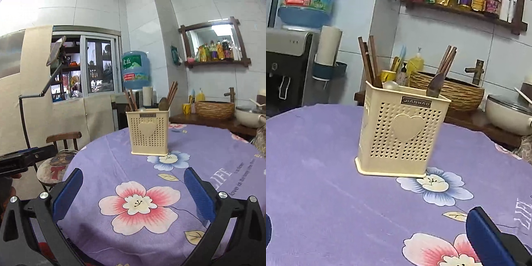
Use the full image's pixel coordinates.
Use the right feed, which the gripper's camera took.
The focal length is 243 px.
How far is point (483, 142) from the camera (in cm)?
70.9
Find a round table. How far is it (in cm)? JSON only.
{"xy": [331, 231], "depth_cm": 28.2}
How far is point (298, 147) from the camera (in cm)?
47.5
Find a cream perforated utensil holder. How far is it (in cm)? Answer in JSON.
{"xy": [402, 134], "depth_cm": 41.0}
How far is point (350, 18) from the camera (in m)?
1.096
